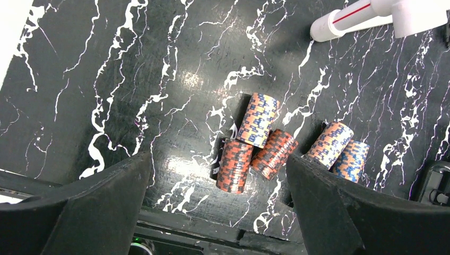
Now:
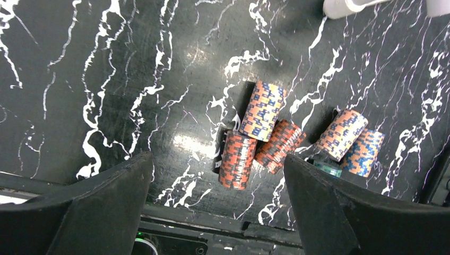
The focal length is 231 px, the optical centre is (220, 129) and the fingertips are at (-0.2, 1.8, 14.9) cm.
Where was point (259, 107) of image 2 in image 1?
[255, 115]
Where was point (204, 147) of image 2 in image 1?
[203, 153]
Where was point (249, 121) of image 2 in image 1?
[245, 129]
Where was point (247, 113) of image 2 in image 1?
[243, 121]
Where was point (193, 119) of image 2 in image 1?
[193, 127]
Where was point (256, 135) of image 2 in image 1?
[252, 141]
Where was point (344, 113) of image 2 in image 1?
[332, 125]
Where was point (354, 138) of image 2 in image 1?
[341, 148]
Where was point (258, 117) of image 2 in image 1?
[254, 124]
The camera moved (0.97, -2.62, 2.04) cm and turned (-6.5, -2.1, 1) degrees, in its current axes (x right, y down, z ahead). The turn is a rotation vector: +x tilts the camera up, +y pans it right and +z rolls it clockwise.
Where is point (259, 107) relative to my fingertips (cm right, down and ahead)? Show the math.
Same point in image 1: (255, 115)
Lens distortion: small
Corrected for the turn = (255, 115) rotated by (6.5, 2.1, -1) degrees = (264, 88)
Disparity in y = 88 − 107 = -19 px
Pixels from centre = 88 − 129 = -41 px
Depth = (focal length × move down − pixels from centre × move ahead) ÷ disparity = (231 × (-2.62) − (-41) × 2.04) ÷ (-19) = (-605.22 − (-83.64)) ÷ (-19) = -521.58 ÷ (-19) = 27.5 cm
Right of the camera = (x − centre x) × depth ÷ focal length = (259 − 220) × 27.5 ÷ 231 = 4.6 cm
Down from the camera = (y − centre y) × depth ÷ focal length = (107 − 129) × 27.5 ÷ 231 = -2.6 cm
From the fingertips = (right, down, depth) − fingertips = (4.6, -2.6, 27.5) − (-0.2, 1.8, 14.9) = (4.8, -4.4, 12.6) cm
Between the fingers? no
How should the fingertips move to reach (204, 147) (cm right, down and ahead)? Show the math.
Same point in image 1: (203, 153)
Lens distortion: small
Corrected for the turn = (203, 153) rotated by (6.5, 2.1, -1) degrees = (212, 127)
Disparity in y = 127 − 147 = -20 px
Pixels from centre = 127 − 129 = -2 px
Depth = (focal length × move down − pixels from centre × move ahead) ÷ disparity = (231 × (-2.62) − (-2) × 2.04) ÷ (-20) = (-605.22 − (-4.08)) ÷ (-20) = -601.14 ÷ (-20) = 30.1 cm
Right of the camera = (x − centre x) × depth ÷ focal length = (204 − 220) × 30.1 ÷ 231 = -2.1 cm
Down from the camera = (y − centre y) × depth ÷ focal length = (147 − 129) × 30.1 ÷ 231 = 2.3 cm
From the fingertips = (right, down, depth) − fingertips = (-2.1, 2.3, 30.1) − (-0.2, 1.8, 14.9) = (-1.9, 0.5, 15.2) cm
Between the fingers? no
